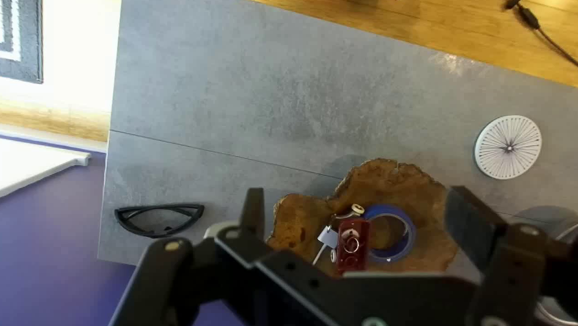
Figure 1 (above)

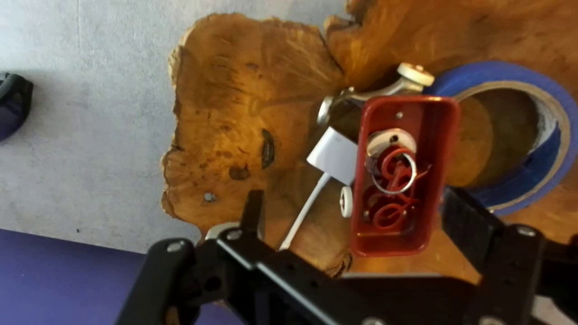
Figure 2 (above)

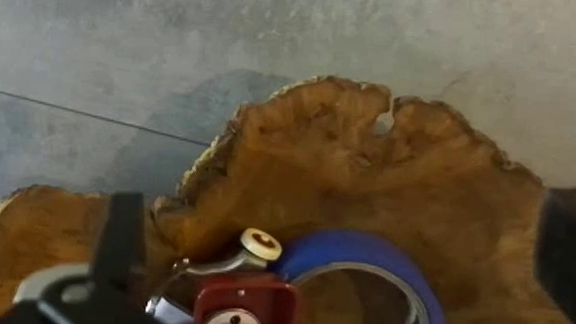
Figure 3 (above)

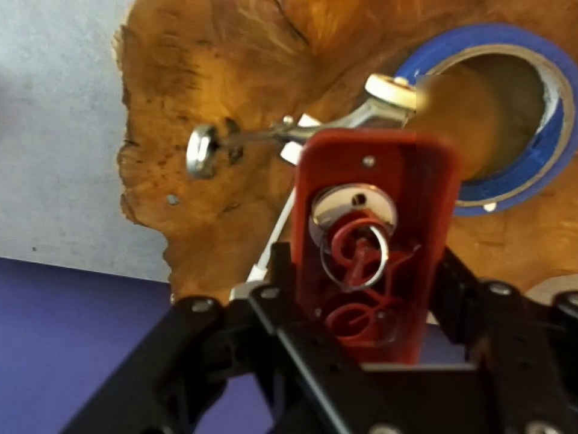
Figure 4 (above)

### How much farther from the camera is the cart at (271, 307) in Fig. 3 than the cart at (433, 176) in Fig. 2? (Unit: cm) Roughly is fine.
16 centimetres.

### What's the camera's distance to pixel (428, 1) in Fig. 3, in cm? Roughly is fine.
About 37 centimetres.

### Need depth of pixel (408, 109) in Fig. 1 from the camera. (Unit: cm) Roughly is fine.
About 51 centimetres.

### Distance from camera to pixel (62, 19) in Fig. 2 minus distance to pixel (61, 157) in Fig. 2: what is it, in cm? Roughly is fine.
About -4 centimetres.

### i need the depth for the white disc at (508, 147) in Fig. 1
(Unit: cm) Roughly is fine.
About 53 centimetres.

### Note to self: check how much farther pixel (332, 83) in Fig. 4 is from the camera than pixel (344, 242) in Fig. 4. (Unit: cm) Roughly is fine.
About 8 centimetres.

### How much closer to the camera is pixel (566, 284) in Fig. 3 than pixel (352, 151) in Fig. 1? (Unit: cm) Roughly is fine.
37 centimetres.

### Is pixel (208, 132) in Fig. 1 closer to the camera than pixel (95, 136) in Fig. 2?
No.

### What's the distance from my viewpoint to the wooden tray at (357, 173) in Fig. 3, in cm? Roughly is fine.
About 35 centimetres.

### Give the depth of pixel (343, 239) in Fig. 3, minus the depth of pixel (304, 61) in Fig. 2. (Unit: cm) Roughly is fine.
19 centimetres.

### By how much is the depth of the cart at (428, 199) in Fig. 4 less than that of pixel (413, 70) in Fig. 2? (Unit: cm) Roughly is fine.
3 centimetres.

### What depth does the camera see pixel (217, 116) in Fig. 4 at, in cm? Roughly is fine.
About 23 centimetres.

